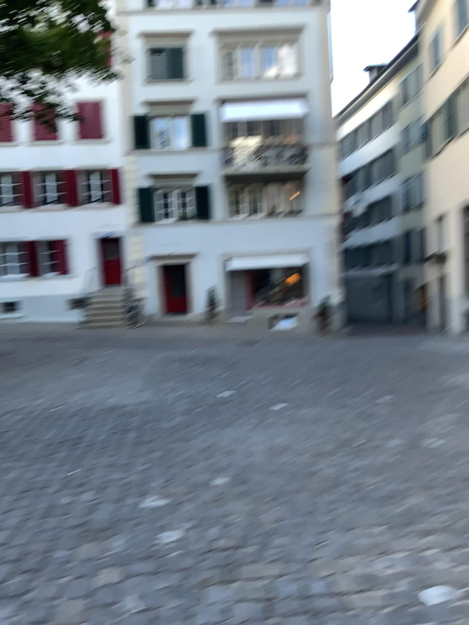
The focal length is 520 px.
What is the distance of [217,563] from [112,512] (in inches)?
33.3

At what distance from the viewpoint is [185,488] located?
10.9ft

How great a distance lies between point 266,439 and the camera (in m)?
4.34

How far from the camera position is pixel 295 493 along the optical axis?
3.23 meters

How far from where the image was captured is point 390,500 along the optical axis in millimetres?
3084

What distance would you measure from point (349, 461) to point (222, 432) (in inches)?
47.1

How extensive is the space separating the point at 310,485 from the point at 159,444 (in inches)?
54.8

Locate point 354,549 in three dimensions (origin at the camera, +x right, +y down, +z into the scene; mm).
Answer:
(590, 1192, 2529)

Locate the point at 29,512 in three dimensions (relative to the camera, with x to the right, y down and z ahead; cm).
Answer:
(-119, 121, 301)

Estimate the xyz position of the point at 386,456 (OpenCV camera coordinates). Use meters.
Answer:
(1.14, 1.13, 3.86)

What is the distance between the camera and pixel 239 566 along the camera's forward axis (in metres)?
2.39

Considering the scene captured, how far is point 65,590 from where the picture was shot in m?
2.27

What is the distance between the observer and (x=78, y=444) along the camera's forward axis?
4215 mm

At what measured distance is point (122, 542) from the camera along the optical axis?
2.65m

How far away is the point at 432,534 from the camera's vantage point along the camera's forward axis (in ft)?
8.74
